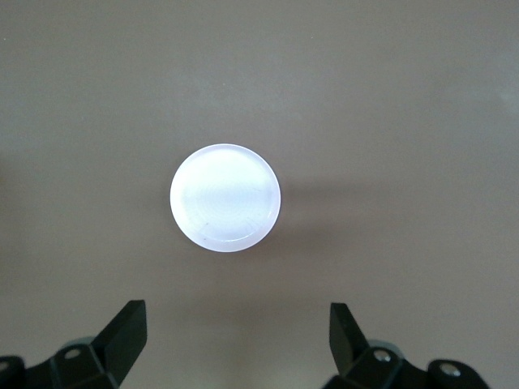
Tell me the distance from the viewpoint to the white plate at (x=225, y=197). The depth is 0.538m.
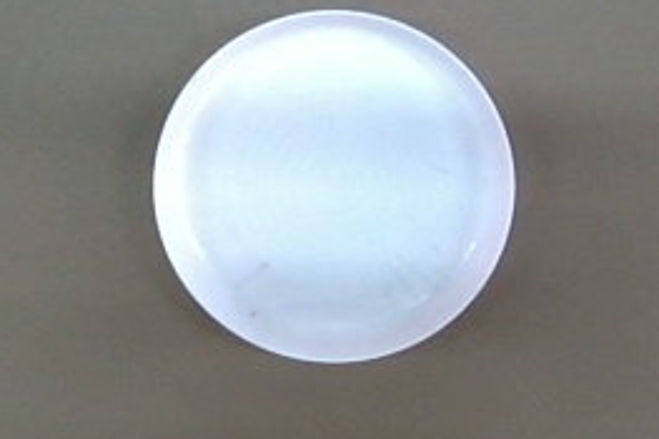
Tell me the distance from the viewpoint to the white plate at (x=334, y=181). The depth is 0.508m.
